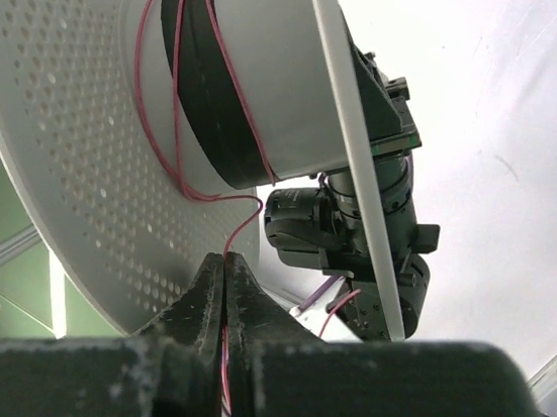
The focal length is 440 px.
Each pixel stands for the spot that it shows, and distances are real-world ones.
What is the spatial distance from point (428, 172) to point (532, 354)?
0.351 m

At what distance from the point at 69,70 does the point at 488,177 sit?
0.619m

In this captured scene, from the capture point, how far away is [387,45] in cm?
59.9

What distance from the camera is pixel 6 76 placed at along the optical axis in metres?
0.097

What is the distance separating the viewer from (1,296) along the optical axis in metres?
1.707

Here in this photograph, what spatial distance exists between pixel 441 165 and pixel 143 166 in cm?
57.5

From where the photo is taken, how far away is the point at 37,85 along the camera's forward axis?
0.107 m

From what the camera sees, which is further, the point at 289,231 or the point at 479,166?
the point at 479,166

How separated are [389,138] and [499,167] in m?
0.419

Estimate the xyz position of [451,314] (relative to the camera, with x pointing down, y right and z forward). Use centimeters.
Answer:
(17.8, 28.6, 76.2)

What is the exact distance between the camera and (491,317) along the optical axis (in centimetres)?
73.4

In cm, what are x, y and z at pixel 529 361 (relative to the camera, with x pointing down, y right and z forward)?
(24.8, 40.1, 74.6)

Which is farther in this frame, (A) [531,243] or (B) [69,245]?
(A) [531,243]

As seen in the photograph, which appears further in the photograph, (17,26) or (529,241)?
(529,241)

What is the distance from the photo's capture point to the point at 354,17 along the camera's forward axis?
0.598m

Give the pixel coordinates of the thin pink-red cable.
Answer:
(237, 230)

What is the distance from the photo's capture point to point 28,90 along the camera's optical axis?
4.07 inches

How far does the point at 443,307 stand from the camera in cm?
76.2
